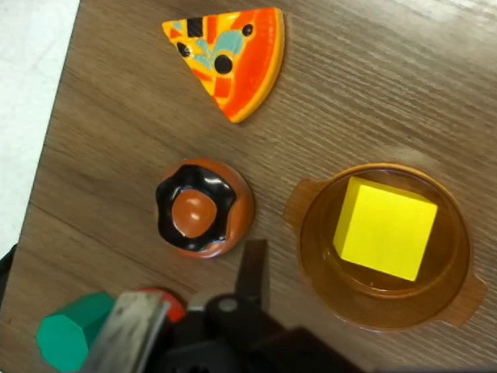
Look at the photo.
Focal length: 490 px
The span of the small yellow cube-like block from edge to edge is 4.7 cm.
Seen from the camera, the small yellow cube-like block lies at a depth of 24.9 cm.
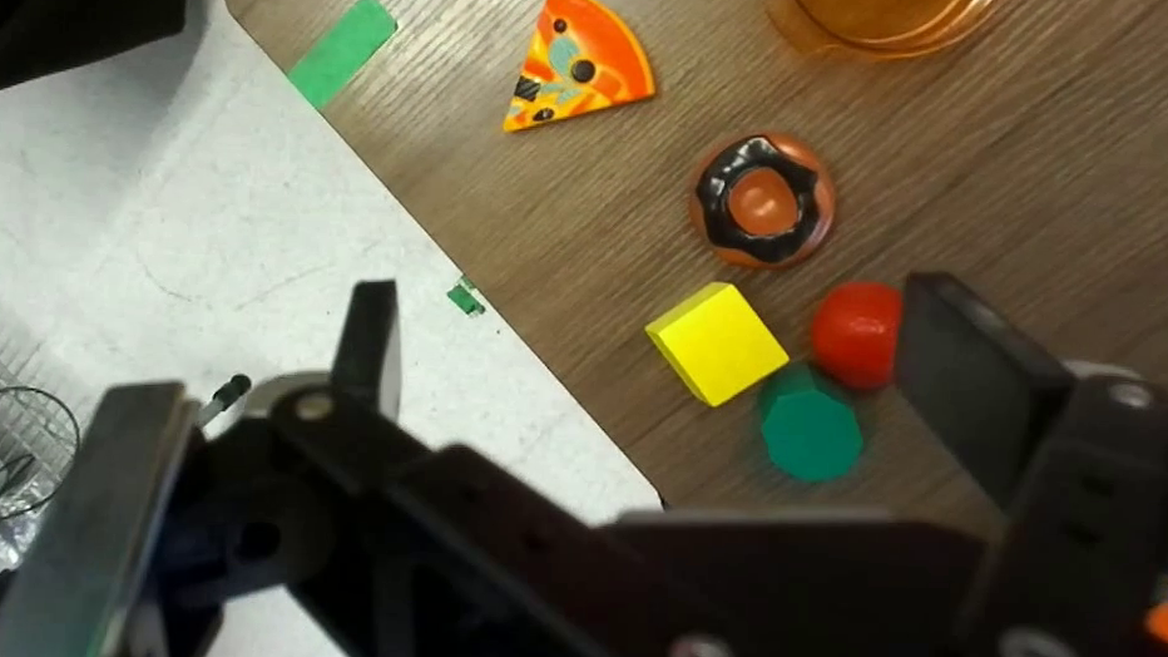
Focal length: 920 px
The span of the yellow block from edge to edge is 4.2 cm.
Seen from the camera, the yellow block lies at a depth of 39.5 cm.
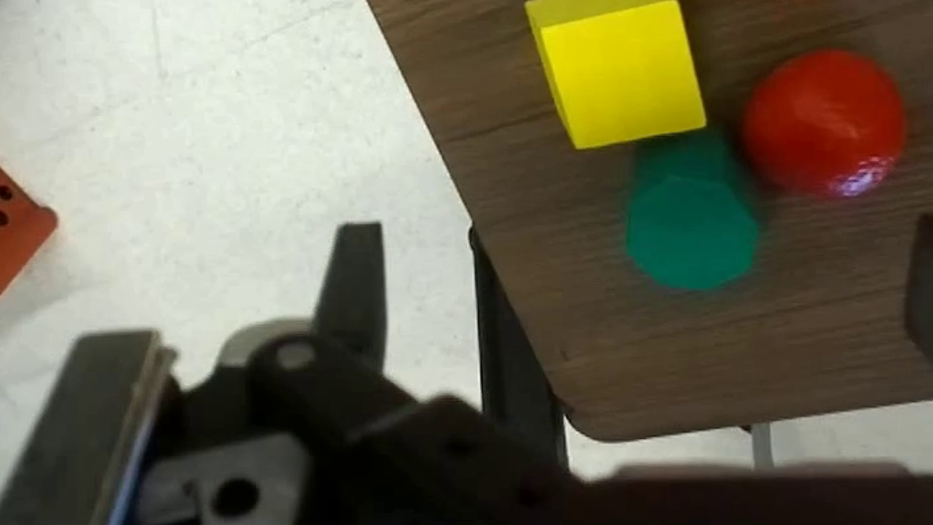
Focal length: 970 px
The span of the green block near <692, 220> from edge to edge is 3.6 cm.
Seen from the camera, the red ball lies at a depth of 25.7 cm.
